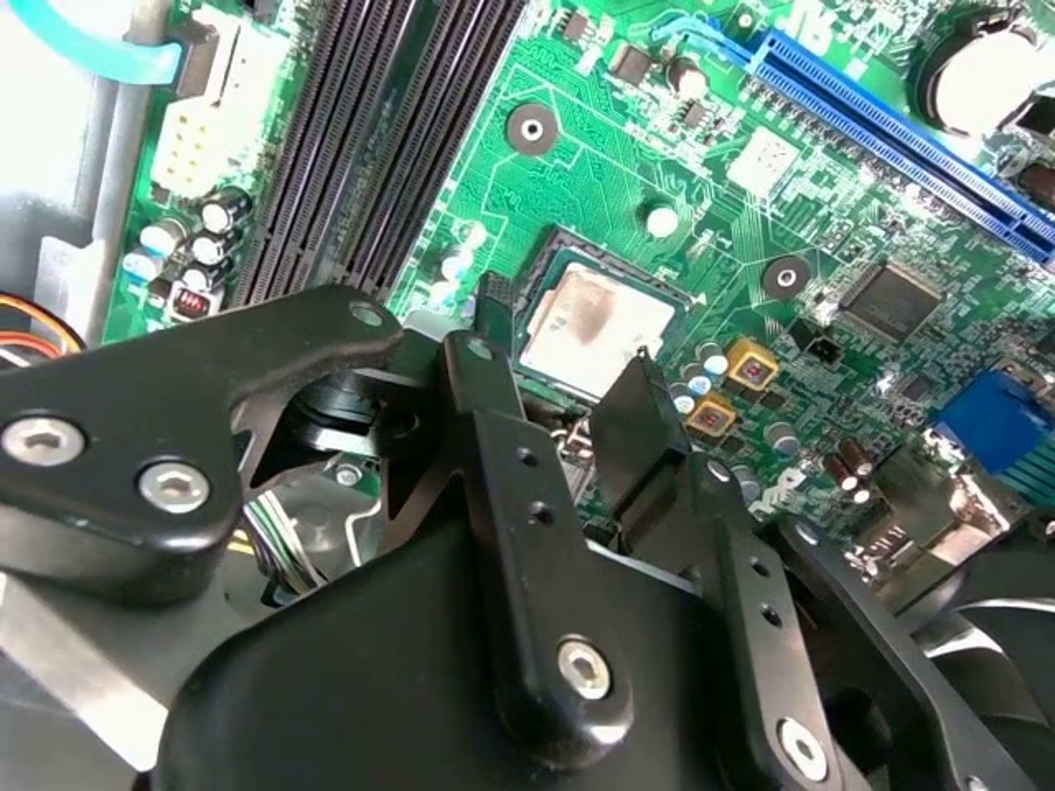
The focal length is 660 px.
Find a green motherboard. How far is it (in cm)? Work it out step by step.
Location: (647, 182)
Edges: (406, 264), (1040, 264)
Apparent size = 1040 - 406 = 634 px
Real size ~ 16.3 cm
Distance = focal length * real size / apparent size = 660 * 16.3 / 634 = 17.0 cm
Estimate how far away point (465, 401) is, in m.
0.099
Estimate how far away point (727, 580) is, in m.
0.090
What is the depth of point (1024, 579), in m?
0.143
